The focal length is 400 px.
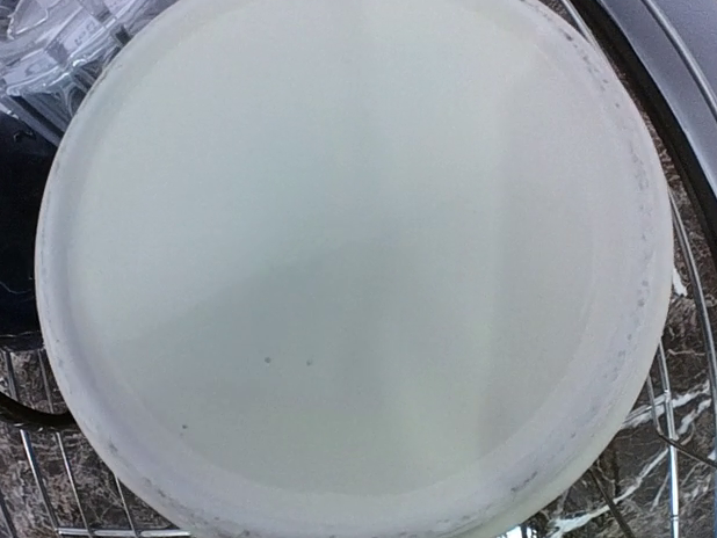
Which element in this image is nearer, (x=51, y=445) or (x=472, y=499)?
(x=472, y=499)

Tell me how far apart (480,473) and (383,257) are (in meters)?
0.03

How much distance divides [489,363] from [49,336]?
0.07m

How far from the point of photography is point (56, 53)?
0.196 feet

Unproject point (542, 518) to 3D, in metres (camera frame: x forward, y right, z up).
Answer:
(0.138, 0.081, -0.110)

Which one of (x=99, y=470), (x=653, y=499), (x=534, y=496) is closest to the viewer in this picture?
(x=534, y=496)

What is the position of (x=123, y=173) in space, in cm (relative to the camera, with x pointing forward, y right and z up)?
(5.7, -3.9, 1.6)

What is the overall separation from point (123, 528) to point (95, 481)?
0.03 meters

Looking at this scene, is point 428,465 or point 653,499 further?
point 653,499

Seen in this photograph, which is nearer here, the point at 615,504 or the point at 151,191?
the point at 151,191

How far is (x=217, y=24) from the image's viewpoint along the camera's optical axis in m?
0.06

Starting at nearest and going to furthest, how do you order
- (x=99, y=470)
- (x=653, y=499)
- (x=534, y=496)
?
(x=534, y=496)
(x=653, y=499)
(x=99, y=470)

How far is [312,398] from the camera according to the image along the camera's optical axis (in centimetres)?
4.9

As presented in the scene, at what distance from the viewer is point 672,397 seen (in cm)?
13.9

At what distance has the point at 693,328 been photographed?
0.465 ft

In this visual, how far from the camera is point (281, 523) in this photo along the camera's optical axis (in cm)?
4.3

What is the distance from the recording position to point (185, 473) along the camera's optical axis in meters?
0.05

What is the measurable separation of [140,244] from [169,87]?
29 millimetres

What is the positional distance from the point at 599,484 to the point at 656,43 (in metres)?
0.25

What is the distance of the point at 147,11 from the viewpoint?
0.06 metres

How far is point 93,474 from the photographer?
0.15 m

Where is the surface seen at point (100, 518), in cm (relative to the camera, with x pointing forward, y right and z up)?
(15.2, -13.7, -13.4)
